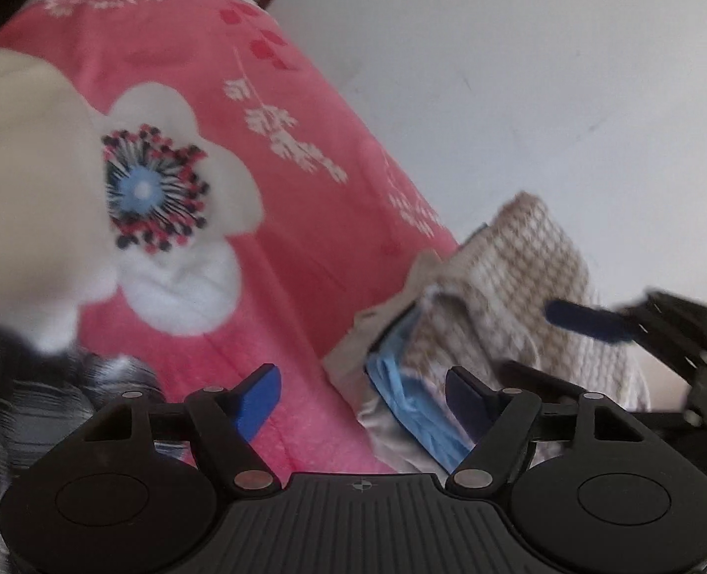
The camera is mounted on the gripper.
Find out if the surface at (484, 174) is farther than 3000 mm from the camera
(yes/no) no
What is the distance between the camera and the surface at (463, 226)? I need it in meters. 1.143 m
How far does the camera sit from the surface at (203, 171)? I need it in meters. 0.267 m
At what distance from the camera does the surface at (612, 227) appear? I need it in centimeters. 86.9 cm
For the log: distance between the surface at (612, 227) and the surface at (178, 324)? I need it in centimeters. 109.2 cm
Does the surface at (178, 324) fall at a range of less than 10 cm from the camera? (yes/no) no
